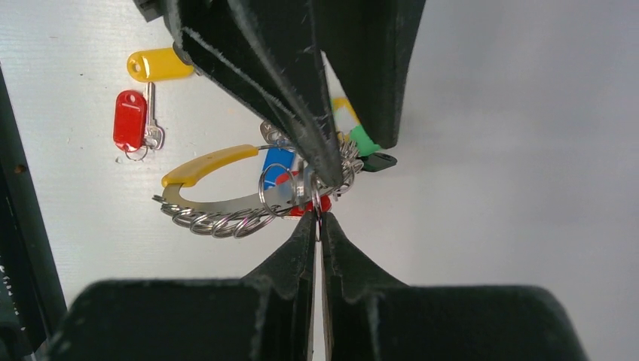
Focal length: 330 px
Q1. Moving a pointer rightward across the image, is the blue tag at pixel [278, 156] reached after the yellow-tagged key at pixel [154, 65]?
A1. yes

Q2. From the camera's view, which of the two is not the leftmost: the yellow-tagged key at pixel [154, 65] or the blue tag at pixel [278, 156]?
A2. the blue tag

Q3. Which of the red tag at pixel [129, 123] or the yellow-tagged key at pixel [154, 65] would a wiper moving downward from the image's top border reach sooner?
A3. the yellow-tagged key

